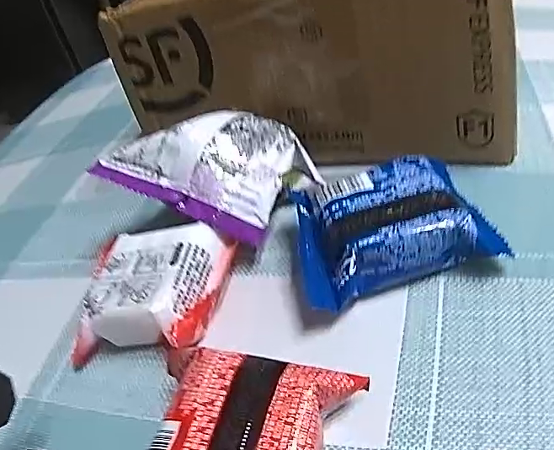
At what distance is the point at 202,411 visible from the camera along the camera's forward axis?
5.05 inches

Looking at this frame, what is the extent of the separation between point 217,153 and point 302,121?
5.6 cm

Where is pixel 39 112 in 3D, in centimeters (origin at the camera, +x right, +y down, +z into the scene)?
(-26.1, -13.4, 52.8)

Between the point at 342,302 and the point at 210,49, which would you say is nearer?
the point at 342,302

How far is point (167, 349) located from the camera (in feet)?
0.600

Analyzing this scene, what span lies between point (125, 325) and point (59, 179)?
8.47 inches

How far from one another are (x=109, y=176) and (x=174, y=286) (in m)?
0.070

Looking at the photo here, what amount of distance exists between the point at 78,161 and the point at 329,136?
0.697 feet

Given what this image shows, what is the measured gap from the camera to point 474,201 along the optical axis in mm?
213

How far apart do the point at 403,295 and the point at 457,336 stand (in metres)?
0.027

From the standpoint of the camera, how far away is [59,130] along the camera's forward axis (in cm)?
44.7

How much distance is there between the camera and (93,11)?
76.59 inches

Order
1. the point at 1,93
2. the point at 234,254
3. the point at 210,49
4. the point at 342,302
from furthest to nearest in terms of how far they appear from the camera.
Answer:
the point at 1,93 > the point at 210,49 > the point at 234,254 > the point at 342,302

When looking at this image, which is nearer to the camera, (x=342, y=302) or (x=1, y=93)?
(x=342, y=302)

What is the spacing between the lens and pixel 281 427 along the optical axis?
0.121 m

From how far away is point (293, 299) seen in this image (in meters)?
0.194

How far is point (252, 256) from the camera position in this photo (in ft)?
0.722

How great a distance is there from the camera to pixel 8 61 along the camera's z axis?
195.4 cm

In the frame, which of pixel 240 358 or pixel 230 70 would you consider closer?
pixel 240 358

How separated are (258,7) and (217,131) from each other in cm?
5.9

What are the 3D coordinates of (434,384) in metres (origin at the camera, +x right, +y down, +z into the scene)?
(0.049, 0.048, 0.148)

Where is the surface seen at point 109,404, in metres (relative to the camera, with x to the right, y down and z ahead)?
(-0.062, 0.065, 0.175)

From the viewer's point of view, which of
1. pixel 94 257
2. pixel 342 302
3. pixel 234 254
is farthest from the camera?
pixel 94 257
